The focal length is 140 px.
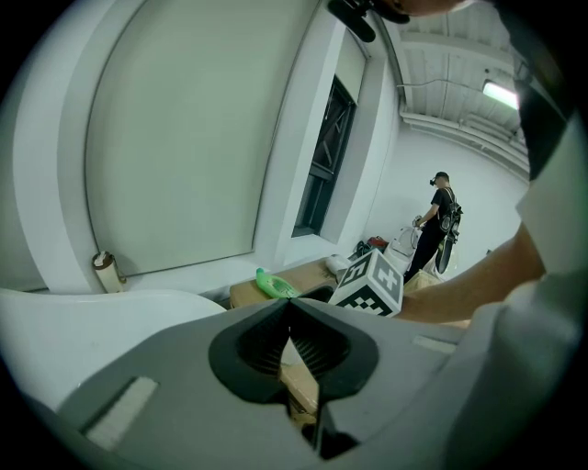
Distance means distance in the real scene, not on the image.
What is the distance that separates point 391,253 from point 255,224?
2.046m

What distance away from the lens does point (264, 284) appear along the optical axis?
1.541 feet

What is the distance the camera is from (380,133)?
3.875ft

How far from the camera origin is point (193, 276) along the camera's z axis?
574 mm

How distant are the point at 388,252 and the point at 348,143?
65.30 inches

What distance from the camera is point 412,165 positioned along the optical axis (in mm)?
1898

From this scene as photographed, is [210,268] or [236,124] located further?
[210,268]

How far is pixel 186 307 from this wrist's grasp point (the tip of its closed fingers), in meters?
0.483

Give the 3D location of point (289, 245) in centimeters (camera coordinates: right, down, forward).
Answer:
(-1.7, 10.8, 114.7)

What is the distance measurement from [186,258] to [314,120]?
0.909 m

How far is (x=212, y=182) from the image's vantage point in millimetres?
549

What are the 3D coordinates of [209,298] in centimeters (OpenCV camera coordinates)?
(-37.4, 30.3, 54.5)

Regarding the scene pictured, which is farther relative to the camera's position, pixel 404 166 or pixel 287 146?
pixel 404 166

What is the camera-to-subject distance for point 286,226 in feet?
2.360

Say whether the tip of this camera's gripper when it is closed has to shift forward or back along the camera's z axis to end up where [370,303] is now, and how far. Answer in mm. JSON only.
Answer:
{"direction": "forward", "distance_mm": 24}

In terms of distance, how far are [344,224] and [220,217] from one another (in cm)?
115.5

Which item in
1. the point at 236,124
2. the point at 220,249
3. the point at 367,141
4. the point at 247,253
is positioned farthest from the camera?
the point at 367,141

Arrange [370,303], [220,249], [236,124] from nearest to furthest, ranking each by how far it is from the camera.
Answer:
[370,303], [236,124], [220,249]

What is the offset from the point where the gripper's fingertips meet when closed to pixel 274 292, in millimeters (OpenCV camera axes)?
(-68, 152, 342)

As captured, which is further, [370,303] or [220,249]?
[220,249]

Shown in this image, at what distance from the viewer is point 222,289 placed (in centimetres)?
58.9

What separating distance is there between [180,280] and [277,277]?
0.468m

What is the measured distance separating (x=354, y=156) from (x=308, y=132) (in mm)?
889

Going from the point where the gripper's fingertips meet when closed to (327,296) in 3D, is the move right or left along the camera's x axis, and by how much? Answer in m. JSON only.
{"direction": "right", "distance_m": 0.062}

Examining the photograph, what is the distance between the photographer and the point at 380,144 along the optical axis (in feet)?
4.221

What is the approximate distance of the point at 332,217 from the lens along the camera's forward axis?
1.437 m

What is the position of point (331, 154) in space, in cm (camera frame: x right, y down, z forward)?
(41.3, -82.1, 131.5)
